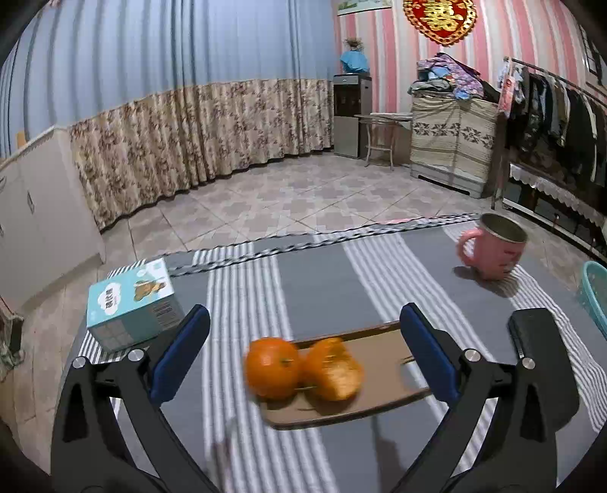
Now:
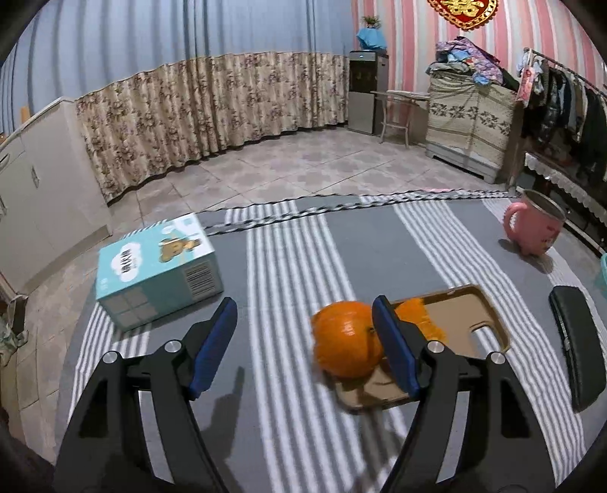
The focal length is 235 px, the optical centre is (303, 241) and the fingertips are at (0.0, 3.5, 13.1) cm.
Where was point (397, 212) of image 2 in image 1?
[346, 249]
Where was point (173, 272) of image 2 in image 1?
[144, 309]
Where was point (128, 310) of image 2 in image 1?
[111, 337]
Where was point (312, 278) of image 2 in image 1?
[256, 315]
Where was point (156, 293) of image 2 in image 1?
[132, 325]
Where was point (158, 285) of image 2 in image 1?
[133, 319]
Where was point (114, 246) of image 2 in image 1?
[100, 284]
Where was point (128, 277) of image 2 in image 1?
[110, 311]
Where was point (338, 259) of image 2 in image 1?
[282, 298]
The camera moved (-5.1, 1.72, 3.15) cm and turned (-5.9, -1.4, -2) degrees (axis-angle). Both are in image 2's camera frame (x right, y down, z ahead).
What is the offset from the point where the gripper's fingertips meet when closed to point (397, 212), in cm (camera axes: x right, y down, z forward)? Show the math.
Same point in image 1: (346, 249)
Lens distortion: too large to triangulate
Depth: about 27.1 cm
Right of the camera: about 11.6 cm
Down from the camera: about -3.6 cm
From the fingertips = (right, down, depth) - fingertips = (11.6, -3.6, 27.1) - (0.0, 3.5, 13.1) = (11.6, -7.1, 14.0) cm
If I closed now, would that point be between the fingertips? no
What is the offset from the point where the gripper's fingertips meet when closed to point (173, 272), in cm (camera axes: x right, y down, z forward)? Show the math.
Same point in image 1: (144, 309)
Lens distortion: too large to triangulate
Depth: about 15.4 cm
Right of the camera: about -9.7 cm
Down from the camera: about 2.3 cm
From the fingertips = (right, down, depth) - fingertips = (-9.7, 2.3, 15.4) - (0.0, 3.5, 13.1) = (-9.7, -1.2, 2.3) cm
If I closed now, would that point be between the fingertips? no
